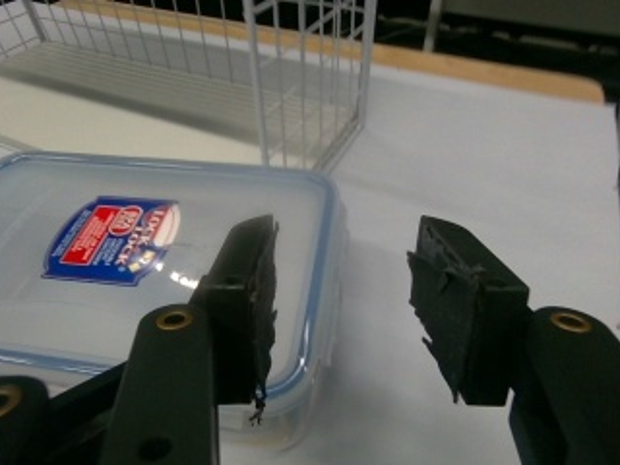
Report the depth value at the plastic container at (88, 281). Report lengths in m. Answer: approx. 0.172 metres
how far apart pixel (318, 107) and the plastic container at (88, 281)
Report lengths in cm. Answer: approx. 24.6 centimetres
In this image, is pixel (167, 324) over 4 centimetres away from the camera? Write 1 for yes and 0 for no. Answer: 1
